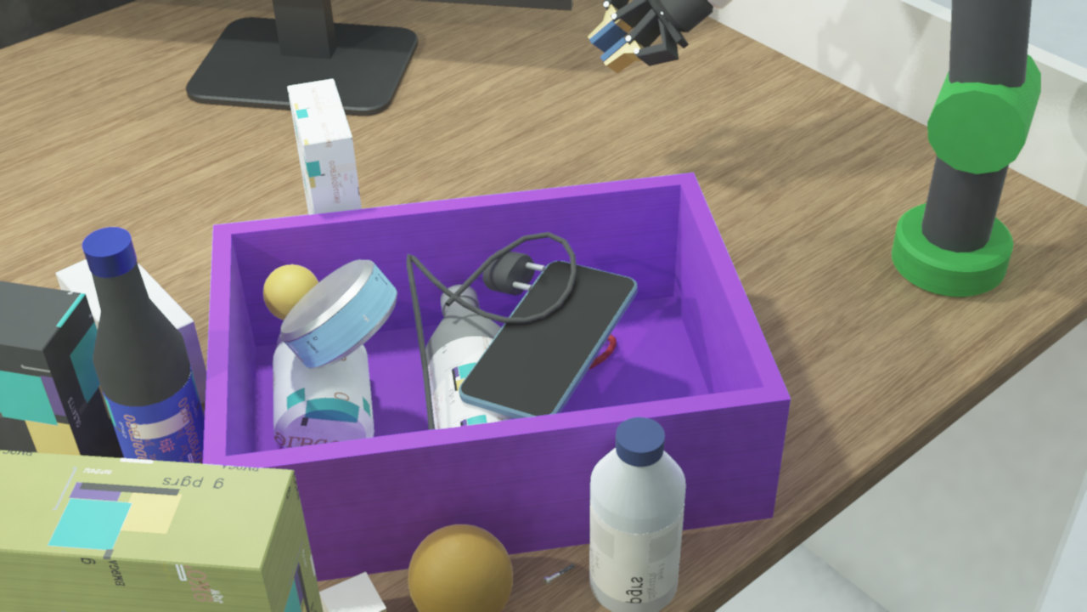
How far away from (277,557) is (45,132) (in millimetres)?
878

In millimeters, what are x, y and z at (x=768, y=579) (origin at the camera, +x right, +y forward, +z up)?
(302, 1777, -367)

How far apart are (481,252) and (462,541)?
28.9 centimetres

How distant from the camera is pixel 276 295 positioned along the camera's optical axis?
98.3 centimetres

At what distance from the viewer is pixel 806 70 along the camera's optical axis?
4.608ft

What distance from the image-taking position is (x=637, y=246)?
1.085 metres

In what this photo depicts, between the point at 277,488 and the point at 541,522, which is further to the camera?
the point at 541,522

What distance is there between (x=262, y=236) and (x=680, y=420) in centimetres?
36.5

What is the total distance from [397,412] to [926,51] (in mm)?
637

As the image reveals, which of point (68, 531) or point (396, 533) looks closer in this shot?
point (68, 531)

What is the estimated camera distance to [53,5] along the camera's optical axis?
1482mm

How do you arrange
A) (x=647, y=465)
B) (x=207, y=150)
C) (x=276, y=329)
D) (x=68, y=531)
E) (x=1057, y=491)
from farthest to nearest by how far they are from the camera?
(x=1057, y=491), (x=207, y=150), (x=276, y=329), (x=647, y=465), (x=68, y=531)

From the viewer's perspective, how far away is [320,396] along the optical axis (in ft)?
3.087

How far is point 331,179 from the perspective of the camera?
1.019 m

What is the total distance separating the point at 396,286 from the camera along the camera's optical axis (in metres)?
1.071

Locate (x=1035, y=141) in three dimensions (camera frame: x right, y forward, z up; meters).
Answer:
(0.457, 1.230, 0.153)

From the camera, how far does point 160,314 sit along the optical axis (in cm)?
87.1
